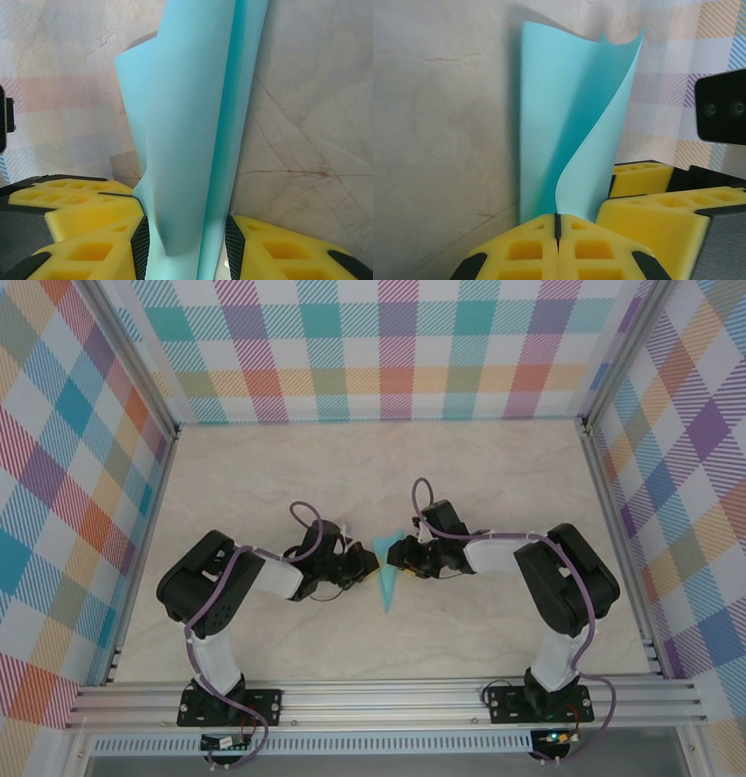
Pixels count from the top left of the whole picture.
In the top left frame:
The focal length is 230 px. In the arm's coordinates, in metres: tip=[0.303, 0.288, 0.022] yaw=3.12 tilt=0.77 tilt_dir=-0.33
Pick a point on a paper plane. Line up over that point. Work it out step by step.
Paper plane: at (186, 117)
Spot straight below the gripper: (191, 224)
Offset right in the picture ≈ 0.002 m
Offset up in the picture ≈ 0.046 m
Picture right, in the arm's axes = (cos(yaw), sin(yaw)) = (cos(3.12), sin(3.12)) = (-1.000, 0.022)
Picture up, in the arm's axes = (-sin(yaw), cos(yaw)) = (-0.022, -1.000)
Move = offset right × picture right + offset up × picture up = 0.002 × (-1.000, 0.022) + 0.046 × (-0.022, -1.000) = (-0.003, -0.046) m
Target = tip + move = (0.303, 0.288) + (-0.003, -0.046) = (0.300, 0.242) m
Distance to move = √((-0.003)² + (-0.046)²) = 0.046 m
Already lined up (within 0.02 m)? 0.046 ≥ 0.02, so no
